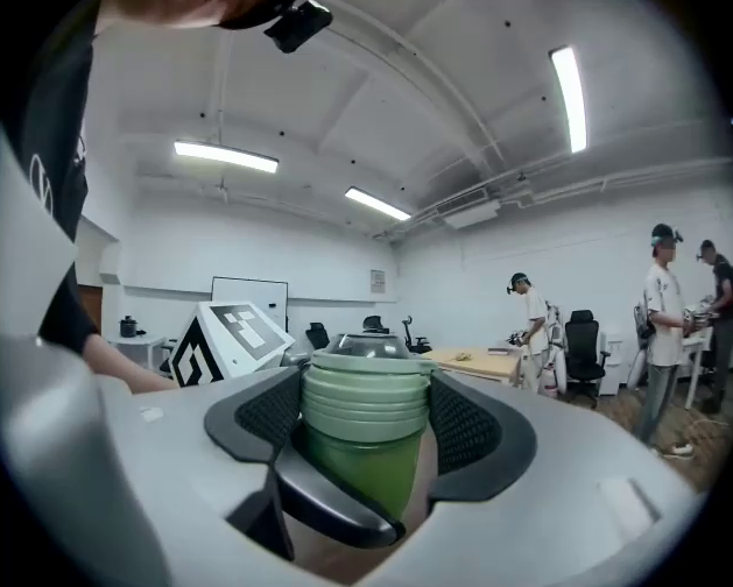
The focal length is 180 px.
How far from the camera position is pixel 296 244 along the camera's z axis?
3204mm

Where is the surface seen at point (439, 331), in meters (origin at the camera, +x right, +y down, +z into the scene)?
(1.623, 0.845, 3.682)

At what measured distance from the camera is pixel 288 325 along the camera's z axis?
3086 millimetres

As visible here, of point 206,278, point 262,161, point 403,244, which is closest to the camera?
point 262,161

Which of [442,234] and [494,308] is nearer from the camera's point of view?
[494,308]

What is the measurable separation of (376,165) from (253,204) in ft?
7.65

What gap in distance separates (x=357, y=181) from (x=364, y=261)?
1864 mm

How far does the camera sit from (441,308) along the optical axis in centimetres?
368.6

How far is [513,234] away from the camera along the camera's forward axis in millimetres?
2463

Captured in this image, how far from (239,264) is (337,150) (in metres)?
2.41

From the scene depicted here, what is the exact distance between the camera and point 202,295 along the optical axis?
2224 millimetres

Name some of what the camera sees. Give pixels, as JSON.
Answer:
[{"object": "green travel cup", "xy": [365, 469]}, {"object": "lid", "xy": [368, 397]}]

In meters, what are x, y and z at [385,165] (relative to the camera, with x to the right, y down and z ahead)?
(0.298, -2.006, 2.373)

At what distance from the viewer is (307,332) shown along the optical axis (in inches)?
124.99

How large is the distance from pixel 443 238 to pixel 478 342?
2332 millimetres

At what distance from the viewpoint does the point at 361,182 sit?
2725 mm

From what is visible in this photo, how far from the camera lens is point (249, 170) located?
2.10m

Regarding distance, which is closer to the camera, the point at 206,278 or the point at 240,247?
the point at 206,278
